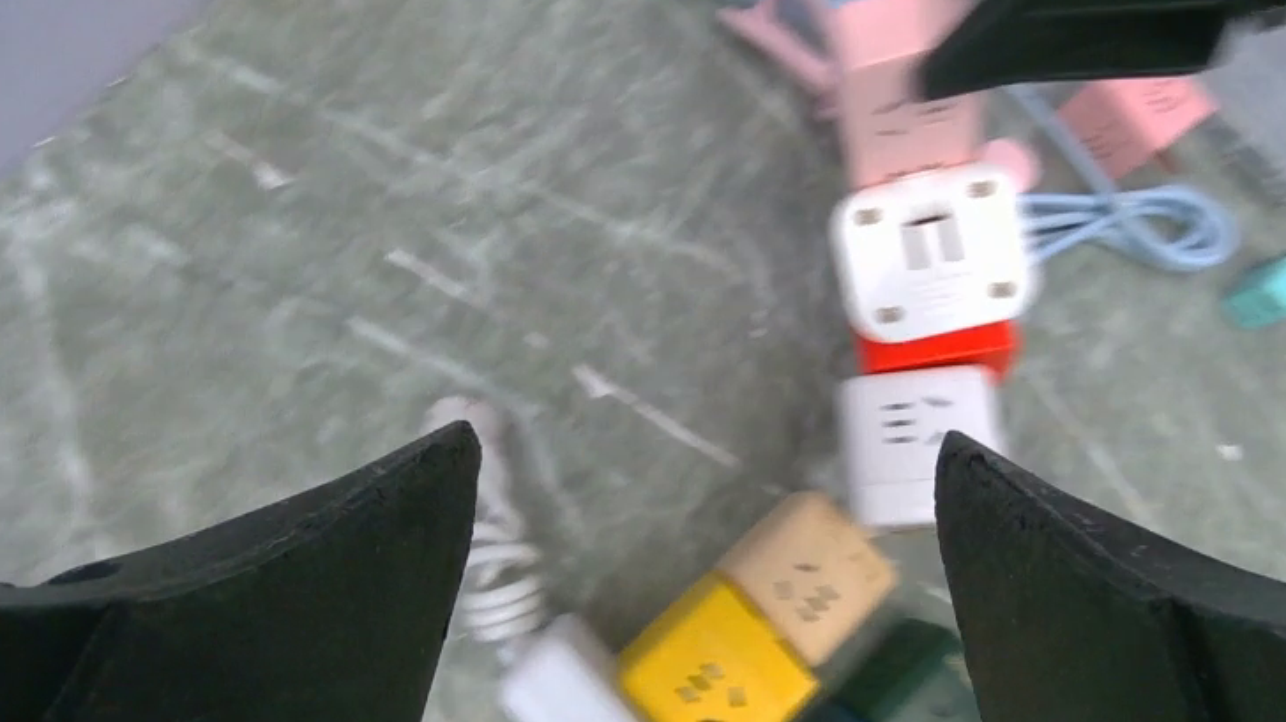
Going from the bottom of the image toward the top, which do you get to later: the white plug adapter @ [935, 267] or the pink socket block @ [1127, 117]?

the pink socket block

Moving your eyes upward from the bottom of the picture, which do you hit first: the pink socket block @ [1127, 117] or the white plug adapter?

the white plug adapter

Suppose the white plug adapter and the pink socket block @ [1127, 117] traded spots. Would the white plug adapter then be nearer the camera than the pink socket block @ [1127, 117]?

no

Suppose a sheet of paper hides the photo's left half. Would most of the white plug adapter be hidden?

no

